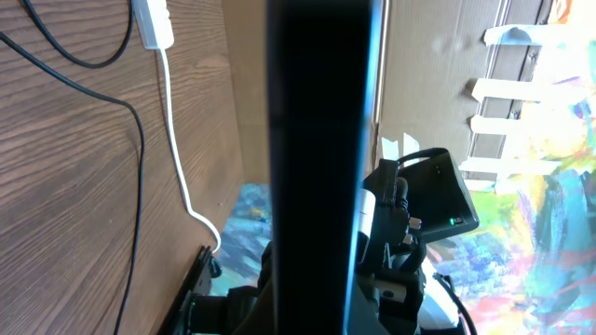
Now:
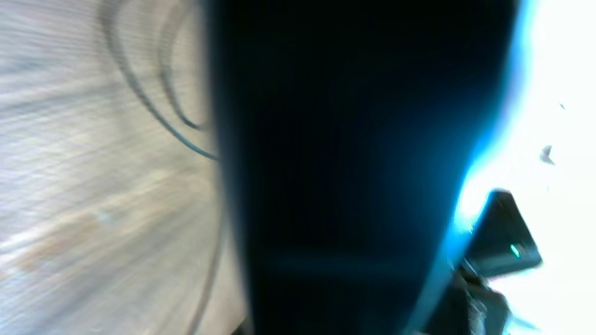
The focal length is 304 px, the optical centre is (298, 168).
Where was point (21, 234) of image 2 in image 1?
out of view
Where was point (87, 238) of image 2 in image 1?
out of view
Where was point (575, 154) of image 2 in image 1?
[491, 89]
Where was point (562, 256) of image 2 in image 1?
[476, 182]
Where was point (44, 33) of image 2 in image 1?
out of view
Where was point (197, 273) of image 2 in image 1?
[116, 234]
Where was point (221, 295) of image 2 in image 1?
[151, 254]
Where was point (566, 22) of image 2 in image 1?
out of view
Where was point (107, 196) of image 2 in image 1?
out of view
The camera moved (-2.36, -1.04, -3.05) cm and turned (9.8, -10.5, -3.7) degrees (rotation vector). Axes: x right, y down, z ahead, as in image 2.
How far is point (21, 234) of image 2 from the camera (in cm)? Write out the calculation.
In image 1: out of view, so can't triangulate
Depth: about 21.7 cm
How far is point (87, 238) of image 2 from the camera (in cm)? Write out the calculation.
In image 1: out of view, so can't triangulate
Depth: about 26.7 cm
